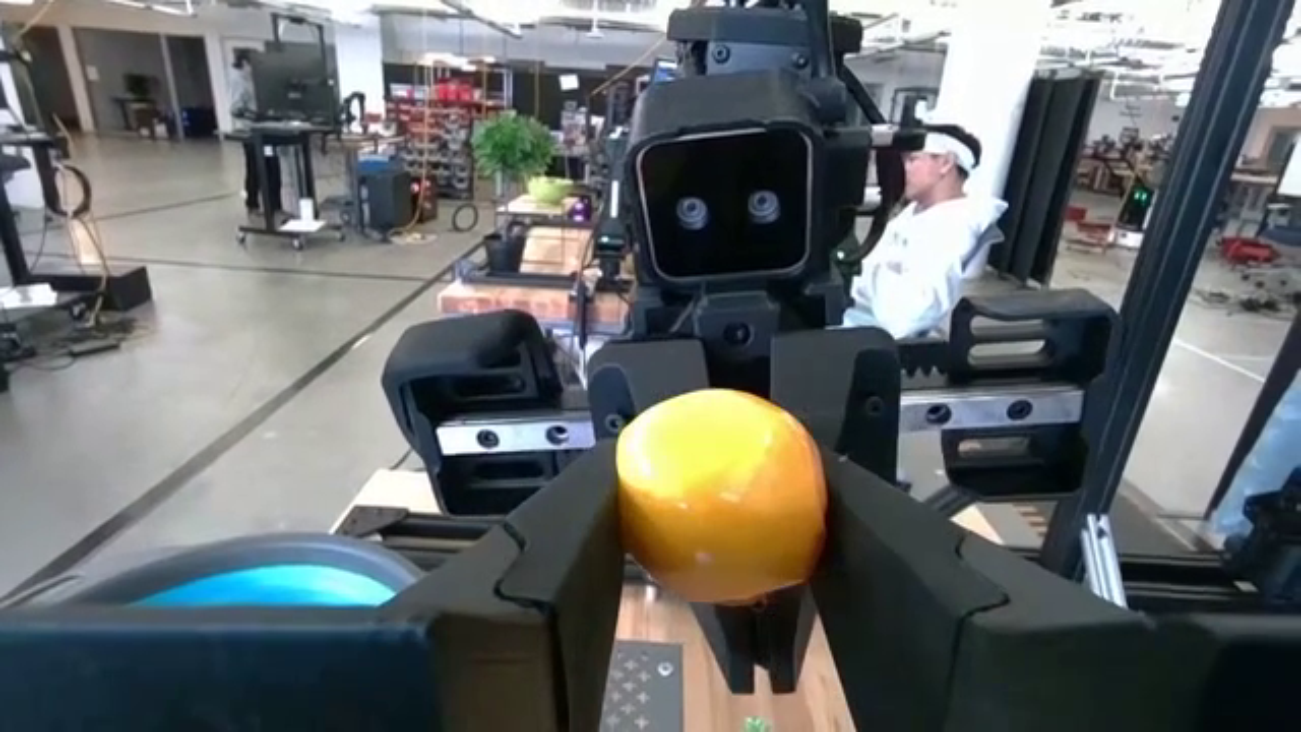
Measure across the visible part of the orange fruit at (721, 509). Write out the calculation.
True size ~ 2.9 cm
Edge pixels: (721, 389), (721, 602)
Apparent size = 602 - 389 = 213 px
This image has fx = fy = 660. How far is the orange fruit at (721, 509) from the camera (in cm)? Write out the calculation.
Depth = focal length * true size / apparent size = 660 * 2.9 / 213 = 9.0 cm
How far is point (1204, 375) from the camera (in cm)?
389.3
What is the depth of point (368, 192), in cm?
513.4
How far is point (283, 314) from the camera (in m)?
3.85
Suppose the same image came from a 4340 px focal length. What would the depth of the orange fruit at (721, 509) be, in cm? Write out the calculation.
Depth = focal length * true size / apparent size = 4340 * 2.9 / 213 = 59.1 cm
